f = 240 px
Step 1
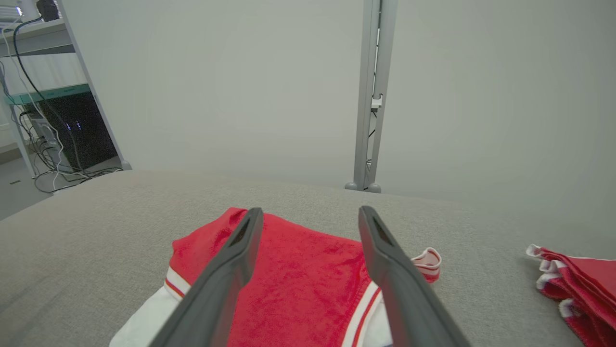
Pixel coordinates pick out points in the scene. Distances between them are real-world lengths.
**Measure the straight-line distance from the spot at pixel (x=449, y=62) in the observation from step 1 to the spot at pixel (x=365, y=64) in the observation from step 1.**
approx 7.5 in

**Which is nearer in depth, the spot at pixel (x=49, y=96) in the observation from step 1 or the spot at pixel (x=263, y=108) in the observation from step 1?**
Looks like the spot at pixel (x=263, y=108) in the observation from step 1.

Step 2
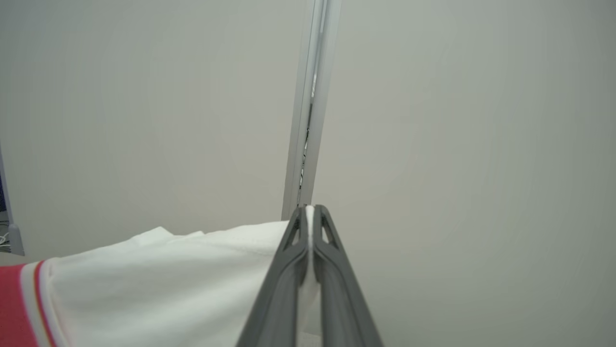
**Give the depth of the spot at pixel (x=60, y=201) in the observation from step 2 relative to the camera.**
Somewhere near 24.1 in.

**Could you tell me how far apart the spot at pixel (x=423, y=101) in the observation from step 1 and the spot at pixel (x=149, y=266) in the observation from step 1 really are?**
The distance is about 25.8 in.

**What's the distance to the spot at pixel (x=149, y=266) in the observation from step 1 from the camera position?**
Estimated at 11.4 in.

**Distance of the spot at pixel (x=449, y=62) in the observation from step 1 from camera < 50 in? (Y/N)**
Y

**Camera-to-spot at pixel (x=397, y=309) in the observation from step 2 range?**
Maybe 23.0 in.

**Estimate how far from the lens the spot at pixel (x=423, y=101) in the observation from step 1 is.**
23.4 in.

